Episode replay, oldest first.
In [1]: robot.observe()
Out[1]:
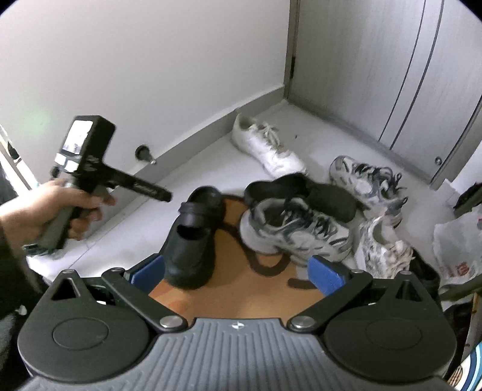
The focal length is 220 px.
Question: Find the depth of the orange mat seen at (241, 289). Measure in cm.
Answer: About 44.9 cm.

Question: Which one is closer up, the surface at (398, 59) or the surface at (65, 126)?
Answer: The surface at (65, 126).

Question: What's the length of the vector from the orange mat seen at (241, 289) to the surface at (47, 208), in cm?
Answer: About 38.6 cm.

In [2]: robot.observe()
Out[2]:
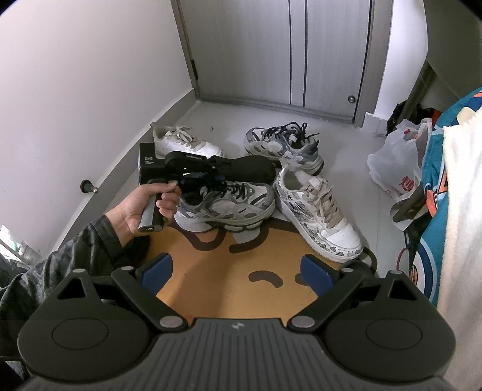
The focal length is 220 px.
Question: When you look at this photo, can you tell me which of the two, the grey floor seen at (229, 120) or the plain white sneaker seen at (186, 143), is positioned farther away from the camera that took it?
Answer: The grey floor.

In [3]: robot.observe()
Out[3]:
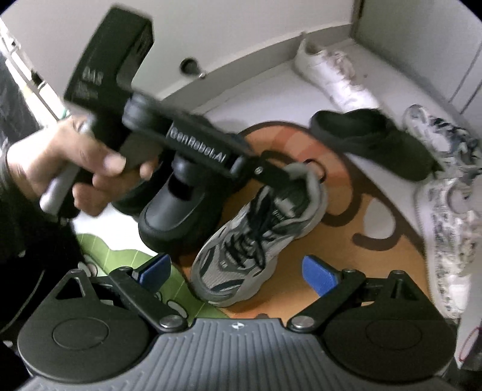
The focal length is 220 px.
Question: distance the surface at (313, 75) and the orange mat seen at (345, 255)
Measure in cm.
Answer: About 42.6 cm.

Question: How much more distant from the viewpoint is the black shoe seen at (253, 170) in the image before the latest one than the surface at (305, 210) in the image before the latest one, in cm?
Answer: About 10.5 cm.

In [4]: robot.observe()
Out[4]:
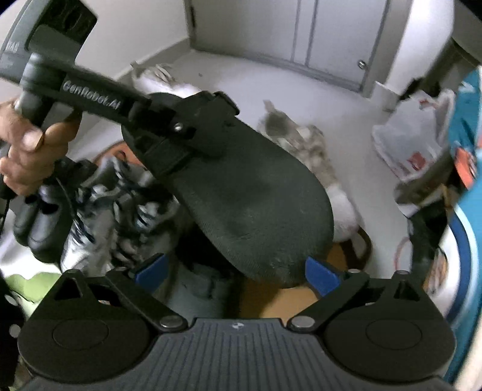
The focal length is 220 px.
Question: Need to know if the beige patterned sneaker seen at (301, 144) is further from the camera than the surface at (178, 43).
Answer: No.

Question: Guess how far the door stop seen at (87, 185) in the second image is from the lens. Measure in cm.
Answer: About 55.6 cm.

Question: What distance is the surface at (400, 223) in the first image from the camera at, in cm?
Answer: About 53.2 cm.

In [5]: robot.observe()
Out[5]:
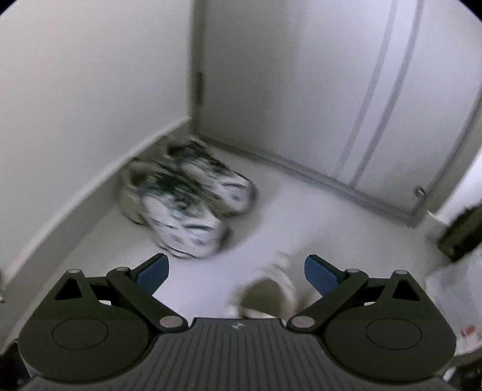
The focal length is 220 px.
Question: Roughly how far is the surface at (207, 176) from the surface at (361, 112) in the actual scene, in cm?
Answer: About 36.8 cm.

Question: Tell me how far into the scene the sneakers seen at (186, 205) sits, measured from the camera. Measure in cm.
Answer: About 38.0 cm.

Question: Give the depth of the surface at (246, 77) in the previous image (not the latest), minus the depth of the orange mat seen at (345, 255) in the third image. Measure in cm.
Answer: 30.5 cm.

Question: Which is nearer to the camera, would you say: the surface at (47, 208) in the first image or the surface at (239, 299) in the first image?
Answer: The surface at (47, 208) in the first image.

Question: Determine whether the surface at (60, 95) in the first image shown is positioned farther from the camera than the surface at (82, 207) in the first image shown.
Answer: Yes.

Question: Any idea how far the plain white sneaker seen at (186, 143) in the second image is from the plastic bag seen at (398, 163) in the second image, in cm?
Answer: About 61.1 cm.

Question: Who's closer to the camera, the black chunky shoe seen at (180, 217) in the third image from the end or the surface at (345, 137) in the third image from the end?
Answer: The black chunky shoe seen at (180, 217) in the third image from the end.

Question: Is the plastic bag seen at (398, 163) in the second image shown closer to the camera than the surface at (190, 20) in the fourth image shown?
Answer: Yes.

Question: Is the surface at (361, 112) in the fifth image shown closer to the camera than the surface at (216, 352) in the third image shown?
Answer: No.

